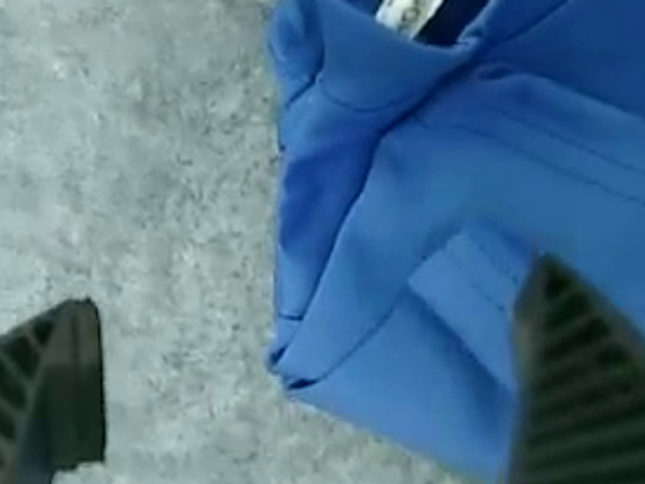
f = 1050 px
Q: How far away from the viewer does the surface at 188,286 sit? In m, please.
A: The surface at 188,286 sits 0.235 metres from the camera.
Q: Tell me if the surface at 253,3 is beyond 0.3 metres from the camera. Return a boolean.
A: false
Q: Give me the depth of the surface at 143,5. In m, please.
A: The surface at 143,5 appears at a camera distance of 0.220 metres.
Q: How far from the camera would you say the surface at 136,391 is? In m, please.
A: In this image, the depth of the surface at 136,391 is roughly 0.240 metres.
